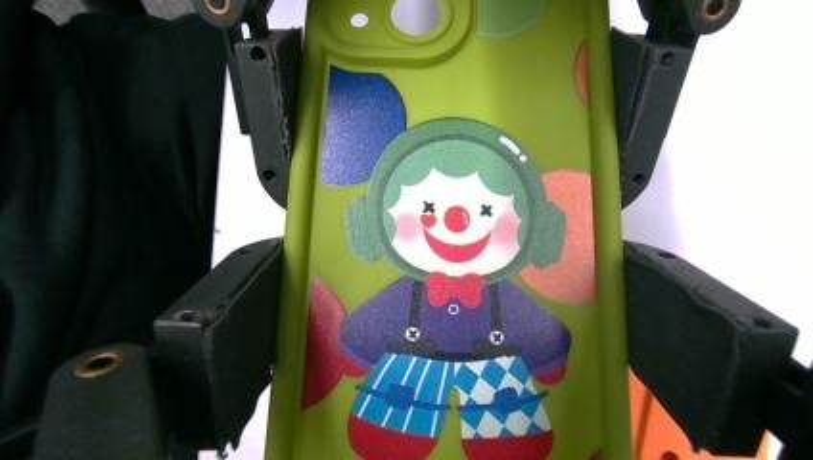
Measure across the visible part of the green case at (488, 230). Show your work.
Real size ~ 6.7 cm
Edges: (286, 230), (620, 230)
Apparent size = 620 - 286 = 334 px
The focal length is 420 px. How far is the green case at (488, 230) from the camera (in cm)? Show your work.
Depth = focal length * real size / apparent size = 420 * 6.7 / 334 = 8.4 cm
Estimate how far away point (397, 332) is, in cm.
8.2
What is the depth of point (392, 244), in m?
0.084
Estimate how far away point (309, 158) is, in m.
0.087
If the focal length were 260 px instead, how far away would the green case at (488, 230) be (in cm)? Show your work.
Depth = focal length * real size / apparent size = 260 * 6.7 / 334 = 5.2 cm
